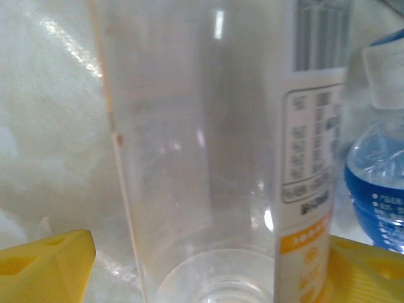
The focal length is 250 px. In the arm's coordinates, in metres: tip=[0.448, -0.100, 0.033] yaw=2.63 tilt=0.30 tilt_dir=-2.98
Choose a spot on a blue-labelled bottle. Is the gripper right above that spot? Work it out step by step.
Blue-labelled bottle: at (379, 202)
Where the gripper would land: (191, 222)
Gap right in the picture ~ 0.057 m
Gap up in the picture ~ 0.021 m
Picture right, in the arm's axes = (cos(yaw), sin(yaw)) = (cos(2.63), sin(2.63)) = (-0.872, 0.490)
Picture up, in the arm's axes = (-sin(yaw), cos(yaw)) = (-0.490, -0.872)
Move = gap right * picture right + gap up * picture up = 0.057 * (-0.872, 0.490) + 0.021 * (-0.490, -0.872) = (-0.060, 0.010) m
Target = tip + move = (0.448, -0.100) + (-0.060, 0.010) = (0.388, -0.090) m
Distance to move = sqrt((-0.060)**2 + 0.010**2) = 0.061 m
Lined up (within 0.02 m)? 0.061 >= 0.02, so no
